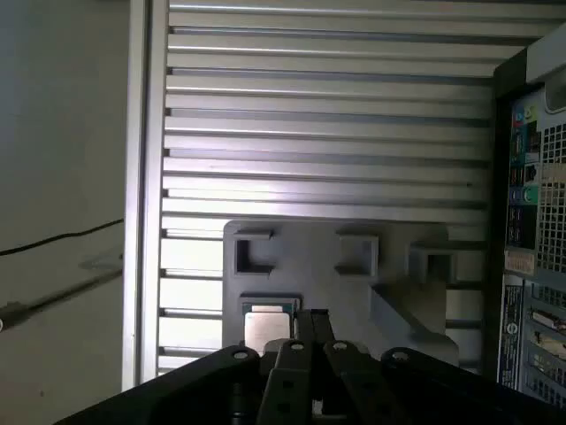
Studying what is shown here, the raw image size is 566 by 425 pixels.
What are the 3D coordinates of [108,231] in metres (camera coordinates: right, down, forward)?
(-0.601, 0.050, 1.191)

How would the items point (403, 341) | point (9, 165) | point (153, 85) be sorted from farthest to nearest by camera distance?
1. point (9, 165)
2. point (153, 85)
3. point (403, 341)

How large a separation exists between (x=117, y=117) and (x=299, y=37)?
103.9cm

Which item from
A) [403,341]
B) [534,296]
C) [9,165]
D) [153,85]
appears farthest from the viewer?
[9,165]

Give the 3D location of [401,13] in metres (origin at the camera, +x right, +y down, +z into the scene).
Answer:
(0.114, -0.196, 0.334)

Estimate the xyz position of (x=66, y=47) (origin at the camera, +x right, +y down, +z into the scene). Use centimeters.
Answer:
(-74.0, -57.7, 117.8)

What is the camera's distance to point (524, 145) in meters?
0.299

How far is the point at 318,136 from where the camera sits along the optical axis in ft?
1.120

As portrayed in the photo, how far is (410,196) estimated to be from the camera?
341 mm

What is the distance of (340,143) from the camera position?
34.0cm

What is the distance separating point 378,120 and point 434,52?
84mm

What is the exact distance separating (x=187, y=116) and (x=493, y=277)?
332 mm

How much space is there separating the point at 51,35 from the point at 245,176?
1.262m

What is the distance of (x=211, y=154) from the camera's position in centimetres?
34.4

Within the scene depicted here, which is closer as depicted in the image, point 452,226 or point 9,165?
point 452,226

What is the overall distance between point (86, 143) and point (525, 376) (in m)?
1.311

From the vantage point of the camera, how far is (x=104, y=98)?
1181 millimetres

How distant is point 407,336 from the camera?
0.709ft

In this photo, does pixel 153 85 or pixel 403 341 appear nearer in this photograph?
pixel 403 341

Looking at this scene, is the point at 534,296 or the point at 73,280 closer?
the point at 534,296

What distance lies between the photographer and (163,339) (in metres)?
0.351

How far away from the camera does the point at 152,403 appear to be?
0.083 metres

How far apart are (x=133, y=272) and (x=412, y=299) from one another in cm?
27.6
